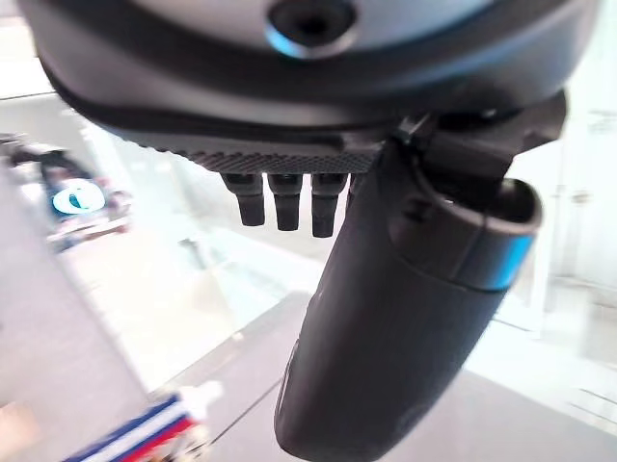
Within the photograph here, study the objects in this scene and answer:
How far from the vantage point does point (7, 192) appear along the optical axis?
0.434 metres

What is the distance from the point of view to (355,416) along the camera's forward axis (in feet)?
0.212

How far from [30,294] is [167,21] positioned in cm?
63.2

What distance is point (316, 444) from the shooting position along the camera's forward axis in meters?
0.073

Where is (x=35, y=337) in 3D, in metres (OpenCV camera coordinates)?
(-0.467, 0.164, 0.490)

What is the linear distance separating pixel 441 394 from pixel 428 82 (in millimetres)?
60

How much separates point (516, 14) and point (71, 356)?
0.723m

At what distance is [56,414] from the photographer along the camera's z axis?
0.531 meters

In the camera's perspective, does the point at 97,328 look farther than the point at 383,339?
Yes

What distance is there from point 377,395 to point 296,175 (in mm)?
107

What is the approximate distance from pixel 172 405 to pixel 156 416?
1.5 cm

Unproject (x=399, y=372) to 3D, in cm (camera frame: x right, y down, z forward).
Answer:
(1.8, 2.6, 5.8)

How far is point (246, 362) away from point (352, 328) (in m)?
0.831

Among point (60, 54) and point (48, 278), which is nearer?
point (60, 54)

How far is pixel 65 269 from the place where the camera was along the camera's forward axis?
50.2 cm

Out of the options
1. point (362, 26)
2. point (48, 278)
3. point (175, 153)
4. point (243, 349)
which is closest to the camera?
point (362, 26)

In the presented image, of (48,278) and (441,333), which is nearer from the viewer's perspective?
(441,333)

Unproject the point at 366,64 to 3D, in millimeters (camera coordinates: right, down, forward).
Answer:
(8, -25, 41)

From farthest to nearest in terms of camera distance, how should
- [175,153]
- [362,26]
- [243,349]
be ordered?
1. [243,349]
2. [175,153]
3. [362,26]

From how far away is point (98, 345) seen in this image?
561 mm

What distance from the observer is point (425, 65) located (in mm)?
41

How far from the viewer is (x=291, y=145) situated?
0.175 ft

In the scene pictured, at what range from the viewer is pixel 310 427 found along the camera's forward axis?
7.2cm
